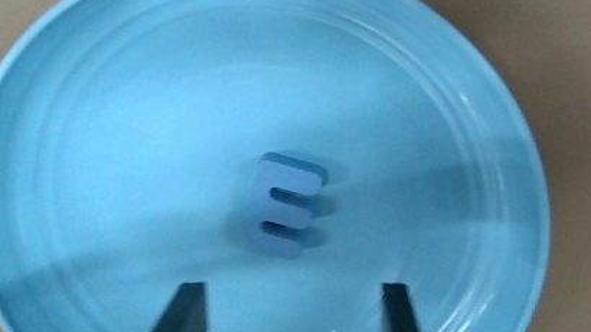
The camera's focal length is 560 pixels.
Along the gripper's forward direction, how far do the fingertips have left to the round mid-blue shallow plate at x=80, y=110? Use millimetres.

35 millimetres.

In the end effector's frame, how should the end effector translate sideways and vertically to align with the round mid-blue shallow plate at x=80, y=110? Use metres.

Go 0.076 metres left and 0.056 metres up.

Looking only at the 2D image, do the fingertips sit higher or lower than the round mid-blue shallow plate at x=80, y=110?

In the 2D image, the fingertips appear lower than the round mid-blue shallow plate at x=80, y=110.

